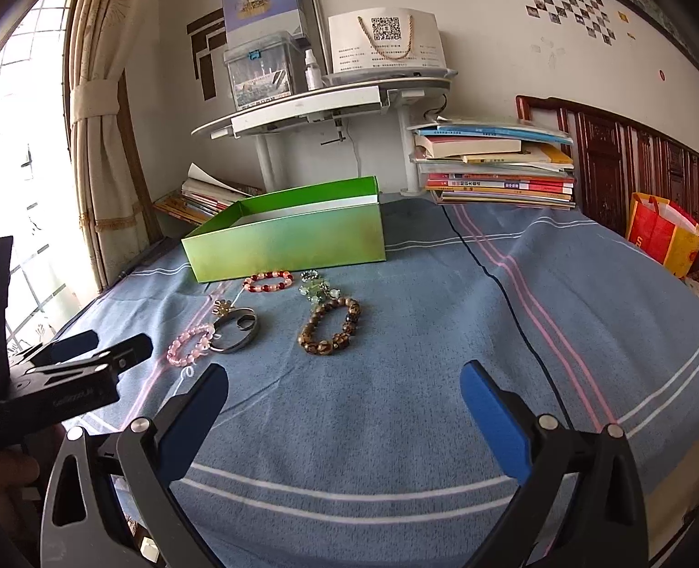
| distance from camera to the point at (149,291) | 39 cm. |
| larger camera distance the point at (284,339) or the open green box at (286,244) | The open green box at (286,244). |
| depth at the point at (430,360) | 19 cm. |
| further back: the point at (314,295) or the point at (485,218) | The point at (485,218). |
